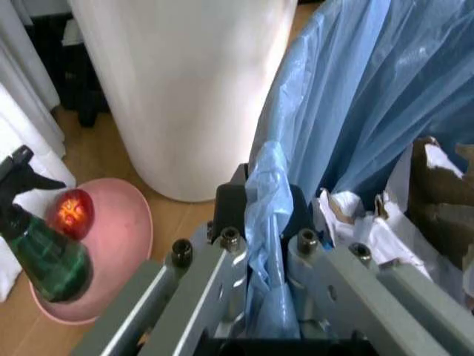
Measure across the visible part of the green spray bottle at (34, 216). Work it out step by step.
True span ≈ 21.2 cm
Opposite edges: (13, 153), (63, 301)
Span in the image = √((63 - 13)² + (301 - 153)²) = 156 px
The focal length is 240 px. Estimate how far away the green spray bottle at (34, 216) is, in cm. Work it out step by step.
Distance = focal length × true span / span in the image = 240 × 21.2 / 156 = 32.6 cm
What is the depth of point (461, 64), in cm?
16.0
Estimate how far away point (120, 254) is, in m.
0.448
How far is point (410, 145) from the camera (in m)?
0.203
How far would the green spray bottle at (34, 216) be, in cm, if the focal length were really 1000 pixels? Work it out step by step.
Distance = focal length × true span / span in the image = 1000 × 21.2 / 156 = 135.9 cm
